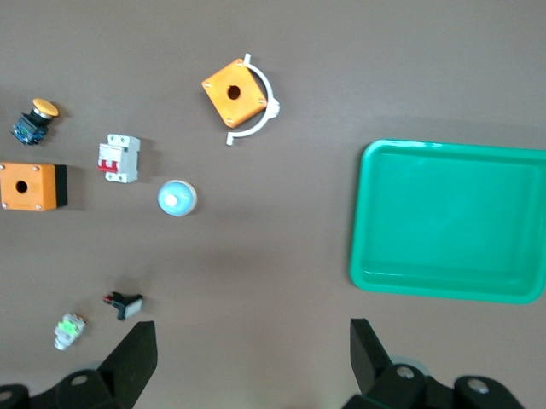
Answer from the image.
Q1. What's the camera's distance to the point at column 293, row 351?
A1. 63 centimeters.

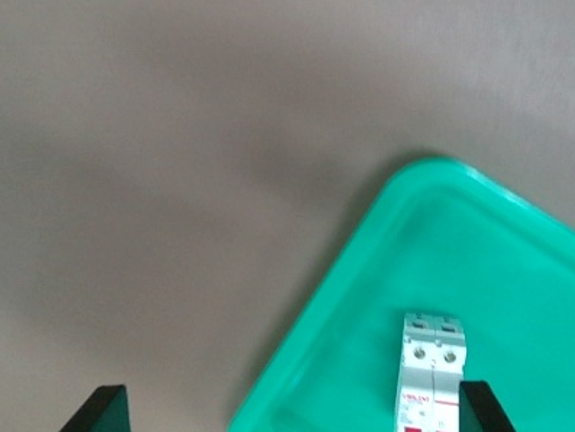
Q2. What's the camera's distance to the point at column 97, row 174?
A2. 38 centimeters.

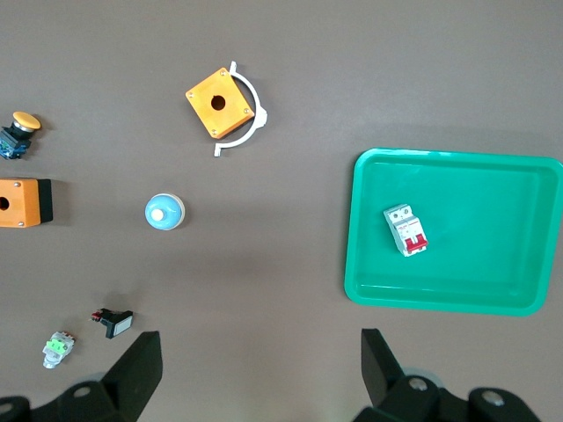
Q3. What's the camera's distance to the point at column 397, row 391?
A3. 10 centimeters.

